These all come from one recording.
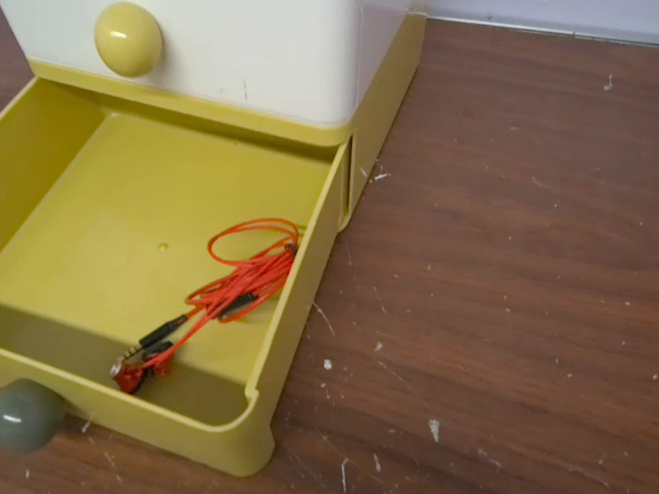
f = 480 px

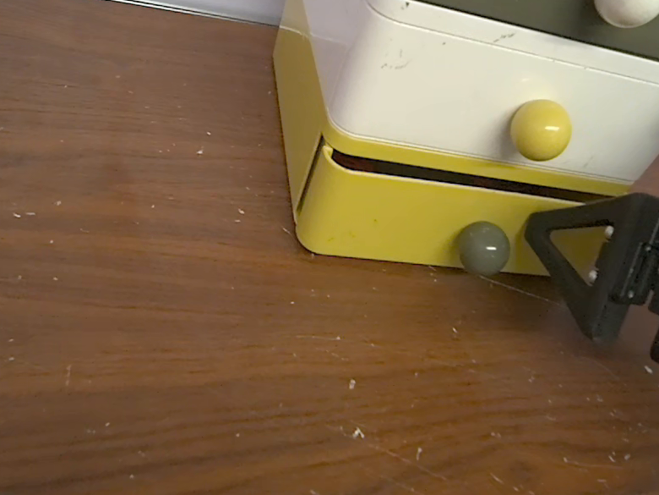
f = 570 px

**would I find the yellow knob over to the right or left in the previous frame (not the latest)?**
left

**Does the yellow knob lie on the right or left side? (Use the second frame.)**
right

